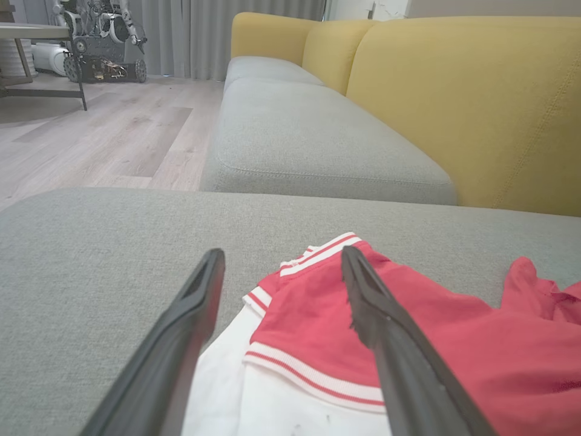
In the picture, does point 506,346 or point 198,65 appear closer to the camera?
point 506,346

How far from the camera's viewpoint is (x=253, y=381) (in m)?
0.161

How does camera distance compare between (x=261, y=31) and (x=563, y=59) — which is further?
(x=261, y=31)

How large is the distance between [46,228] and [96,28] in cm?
334.0

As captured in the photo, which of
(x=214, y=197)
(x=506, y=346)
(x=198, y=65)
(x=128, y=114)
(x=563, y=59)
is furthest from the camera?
(x=198, y=65)

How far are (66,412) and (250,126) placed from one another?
26.55 inches

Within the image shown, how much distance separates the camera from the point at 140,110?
6.599 ft

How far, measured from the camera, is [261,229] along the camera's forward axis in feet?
1.062

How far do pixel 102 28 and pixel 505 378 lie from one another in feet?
11.816

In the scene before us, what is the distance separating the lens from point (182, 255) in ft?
0.883

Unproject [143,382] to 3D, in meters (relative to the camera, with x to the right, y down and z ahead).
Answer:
(-0.031, 0.034, 0.058)

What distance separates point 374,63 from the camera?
1.242 meters

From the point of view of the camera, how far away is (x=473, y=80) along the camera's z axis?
70.8cm

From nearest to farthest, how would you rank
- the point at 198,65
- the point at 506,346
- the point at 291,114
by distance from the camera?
the point at 506,346
the point at 291,114
the point at 198,65

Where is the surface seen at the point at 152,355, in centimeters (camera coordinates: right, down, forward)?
(-3.1, 3.1, 6.4)

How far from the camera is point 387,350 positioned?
0.223 ft

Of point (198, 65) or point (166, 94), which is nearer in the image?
point (166, 94)

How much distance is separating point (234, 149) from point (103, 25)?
3.044 metres

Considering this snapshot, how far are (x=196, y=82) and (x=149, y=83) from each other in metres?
0.495

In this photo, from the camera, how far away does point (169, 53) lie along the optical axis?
10.552ft

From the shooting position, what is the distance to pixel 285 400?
15.1cm

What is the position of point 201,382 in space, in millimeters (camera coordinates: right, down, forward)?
(-54, 99, 170)

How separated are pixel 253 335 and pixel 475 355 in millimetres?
141
